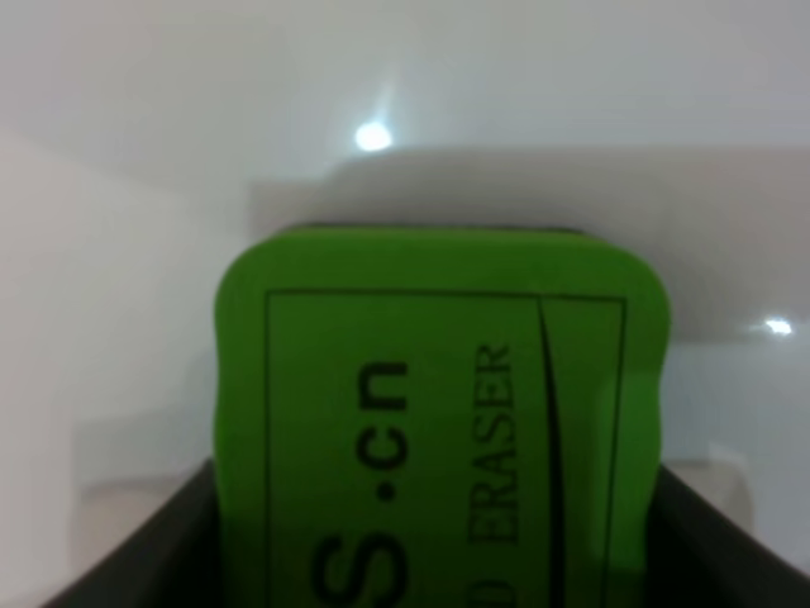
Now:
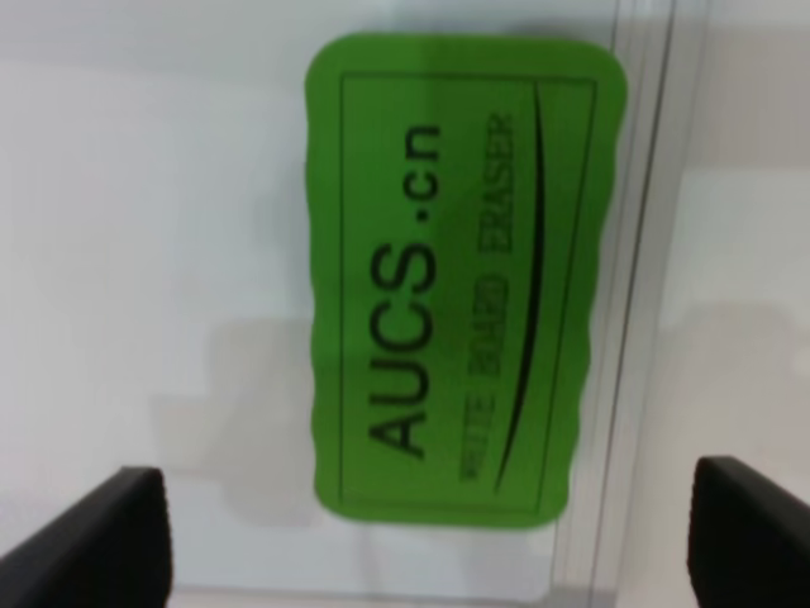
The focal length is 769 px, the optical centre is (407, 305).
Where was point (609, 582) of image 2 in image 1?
out of view
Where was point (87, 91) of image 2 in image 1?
out of view
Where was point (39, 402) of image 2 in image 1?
out of view
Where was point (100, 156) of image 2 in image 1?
out of view
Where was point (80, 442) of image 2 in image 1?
out of view
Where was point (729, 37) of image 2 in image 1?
out of view
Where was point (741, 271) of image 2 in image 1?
out of view
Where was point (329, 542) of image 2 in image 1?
out of view
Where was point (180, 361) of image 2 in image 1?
out of view
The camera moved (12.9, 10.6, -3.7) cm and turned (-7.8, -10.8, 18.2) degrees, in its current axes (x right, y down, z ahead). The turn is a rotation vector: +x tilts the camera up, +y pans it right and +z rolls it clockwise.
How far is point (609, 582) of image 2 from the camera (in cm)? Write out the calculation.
In image 1: out of view, so can't triangulate
Depth by eye ≈ 22.1 cm
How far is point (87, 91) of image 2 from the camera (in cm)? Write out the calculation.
In image 1: out of view, so can't triangulate
Depth by eye ≈ 17.5 cm
